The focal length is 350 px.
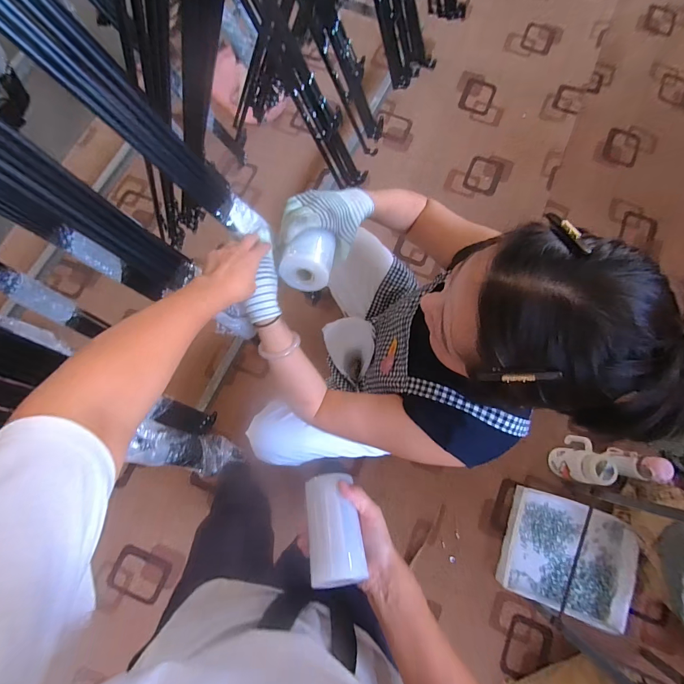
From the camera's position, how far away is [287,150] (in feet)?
4.89

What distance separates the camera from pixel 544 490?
1206 millimetres

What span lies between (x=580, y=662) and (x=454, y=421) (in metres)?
1.06

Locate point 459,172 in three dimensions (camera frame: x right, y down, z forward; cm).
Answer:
(51.5, -74.6, 151.8)

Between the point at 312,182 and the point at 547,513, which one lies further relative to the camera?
the point at 312,182

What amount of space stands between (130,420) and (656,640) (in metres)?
1.61

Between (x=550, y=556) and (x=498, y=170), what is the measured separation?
4.908 ft

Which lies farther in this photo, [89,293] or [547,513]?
[89,293]

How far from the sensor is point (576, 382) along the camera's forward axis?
0.27m

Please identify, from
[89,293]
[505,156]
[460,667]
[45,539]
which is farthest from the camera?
[505,156]

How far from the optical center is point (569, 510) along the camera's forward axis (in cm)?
113.9

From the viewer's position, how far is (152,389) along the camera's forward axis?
29.5 cm

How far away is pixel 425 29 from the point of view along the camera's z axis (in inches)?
59.42

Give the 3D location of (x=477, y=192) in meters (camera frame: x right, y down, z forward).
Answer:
(0.578, -0.639, 1.478)

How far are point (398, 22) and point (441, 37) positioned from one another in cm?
103.8

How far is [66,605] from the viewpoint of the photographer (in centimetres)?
18.5

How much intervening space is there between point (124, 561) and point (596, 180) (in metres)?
2.35

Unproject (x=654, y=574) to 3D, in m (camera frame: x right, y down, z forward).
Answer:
(0.920, 0.685, 1.019)

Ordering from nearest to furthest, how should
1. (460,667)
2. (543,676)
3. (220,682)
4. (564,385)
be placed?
(220,682) < (564,385) < (460,667) < (543,676)

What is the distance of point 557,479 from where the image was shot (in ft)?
3.91

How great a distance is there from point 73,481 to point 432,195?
156.3cm

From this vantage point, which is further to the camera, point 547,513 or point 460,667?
point 547,513

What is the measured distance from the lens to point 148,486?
1209 mm
